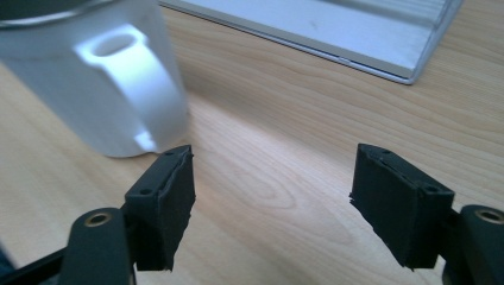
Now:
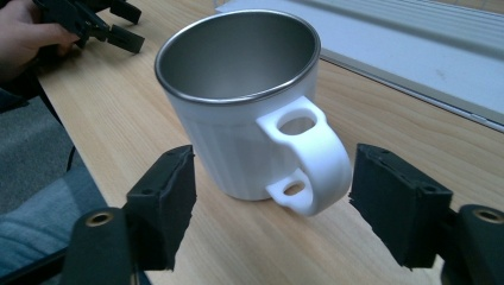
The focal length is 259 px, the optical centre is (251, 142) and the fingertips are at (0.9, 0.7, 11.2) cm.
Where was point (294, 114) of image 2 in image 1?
[117, 41]
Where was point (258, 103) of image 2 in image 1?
[73, 24]
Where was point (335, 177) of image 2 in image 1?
[162, 107]
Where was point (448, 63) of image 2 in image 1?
[320, 14]
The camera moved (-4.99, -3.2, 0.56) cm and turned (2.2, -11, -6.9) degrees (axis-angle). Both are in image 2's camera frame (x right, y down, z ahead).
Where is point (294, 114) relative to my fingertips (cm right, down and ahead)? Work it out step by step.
In image 1: (117, 41)
Lens distortion: small
Without the rotation = (117, 41) rotated by (-2.2, 11, 6.9) degrees = (187, 48)
Disparity in x = 187 - 294 = -107 px
Pixels from centre = 187 - 251 = -64 px
Depth = (focal length * move right - pixels from centre * move ahead) / disparity = (259 * (-4.99) - (-64) * 0.56) / (-107) = (-1292.41 - (-35.84)) / (-107) = -1256.57 / (-107) = 11.7 cm
Right of the camera = (x - centre x) * depth / focal length = (294 - 251) * 11.7 / 259 = 1.9 cm
Down from the camera = (y - centre y) * depth / focal length = (114 - 142) * 11.7 / 259 = -1.3 cm
From the fingertips = (right, down, depth) - fingertips = (1.9, -1.3, 11.7) - (0.9, 0.7, 11.2) = (1.0, -2.0, 0.5) cm
Is that point where the fingertips would close? maybe
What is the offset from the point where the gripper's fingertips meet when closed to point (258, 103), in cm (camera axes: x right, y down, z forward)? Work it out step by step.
In image 1: (73, 24)
Lens distortion: small
Without the rotation = (73, 24) rotated by (-2.2, 11, 6.9) degrees = (153, 31)
Disparity in x = 153 - 258 = -105 px
Pixels from centre = 153 - 251 = -98 px
Depth = (focal length * move right - pixels from centre * move ahead) / disparity = (259 * (-4.99) - (-98) * 0.56) / (-105) = (-1292.41 - (-54.88)) / (-105) = -1237.53 / (-105) = 11.8 cm
Right of the camera = (x - centre x) * depth / focal length = (258 - 251) * 11.8 / 259 = 0.3 cm
Down from the camera = (y - centre y) * depth / focal length = (103 - 142) * 11.8 / 259 = -1.8 cm
From the fingertips = (right, down, depth) - fingertips = (0.3, -1.8, 11.8) - (0.9, 0.7, 11.2) = (-0.6, -2.5, 0.6) cm
Is that point where the fingertips would close? no
